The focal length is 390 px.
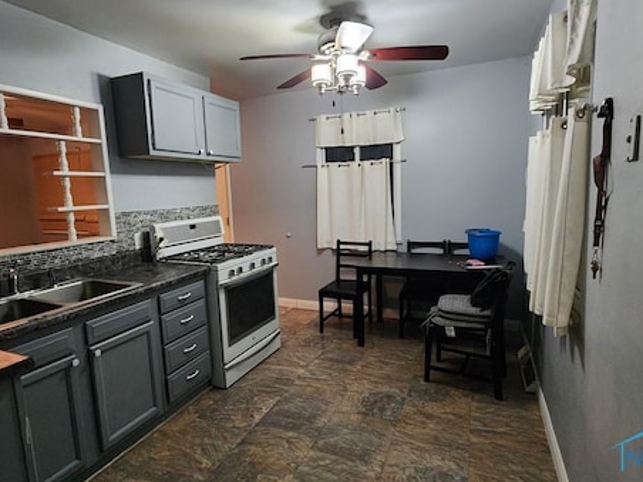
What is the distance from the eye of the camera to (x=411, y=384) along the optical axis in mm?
2803

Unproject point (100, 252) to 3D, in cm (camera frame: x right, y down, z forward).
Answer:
(-154, 8, 266)

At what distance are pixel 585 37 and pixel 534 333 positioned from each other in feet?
6.93

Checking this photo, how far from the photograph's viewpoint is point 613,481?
1.18 m

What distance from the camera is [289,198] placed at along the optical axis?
14.9 feet

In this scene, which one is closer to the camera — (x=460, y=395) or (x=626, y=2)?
(x=626, y=2)

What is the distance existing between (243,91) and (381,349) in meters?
3.11

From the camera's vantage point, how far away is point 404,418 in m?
2.41

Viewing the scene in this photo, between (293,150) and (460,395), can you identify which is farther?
(293,150)

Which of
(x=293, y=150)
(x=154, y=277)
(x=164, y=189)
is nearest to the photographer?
(x=154, y=277)

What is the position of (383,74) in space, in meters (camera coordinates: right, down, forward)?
(0.61, -1.65, 3.82)

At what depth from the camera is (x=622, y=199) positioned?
3.85ft

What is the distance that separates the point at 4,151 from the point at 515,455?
561 cm

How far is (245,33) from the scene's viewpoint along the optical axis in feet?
8.83

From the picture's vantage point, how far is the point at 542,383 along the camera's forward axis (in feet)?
8.02

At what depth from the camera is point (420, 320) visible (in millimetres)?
3920

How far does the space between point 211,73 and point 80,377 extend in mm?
2840

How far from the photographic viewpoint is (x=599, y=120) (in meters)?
1.38

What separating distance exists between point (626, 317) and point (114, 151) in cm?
301

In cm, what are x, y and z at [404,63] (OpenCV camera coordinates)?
(74, -159, 347)

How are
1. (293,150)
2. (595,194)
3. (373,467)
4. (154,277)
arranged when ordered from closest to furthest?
(595,194)
(373,467)
(154,277)
(293,150)

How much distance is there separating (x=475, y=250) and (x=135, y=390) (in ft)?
9.15

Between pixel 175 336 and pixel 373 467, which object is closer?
pixel 373 467
